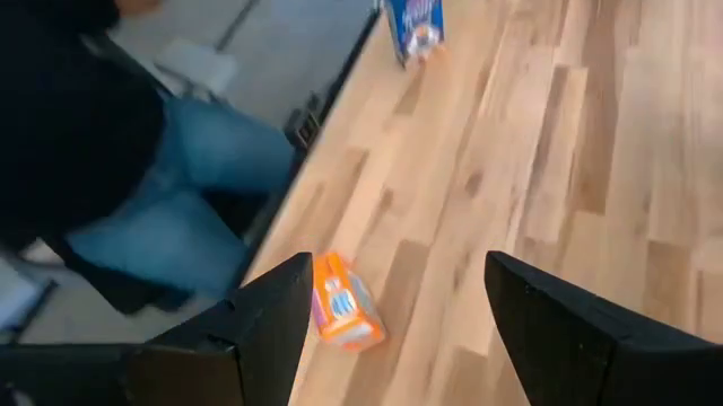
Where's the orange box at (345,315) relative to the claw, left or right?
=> Left
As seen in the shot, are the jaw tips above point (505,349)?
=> Yes
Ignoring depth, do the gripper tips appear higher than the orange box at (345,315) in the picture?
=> Yes
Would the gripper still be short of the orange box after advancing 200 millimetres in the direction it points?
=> No
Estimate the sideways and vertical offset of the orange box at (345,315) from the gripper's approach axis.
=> Left 31 millimetres; down 144 millimetres
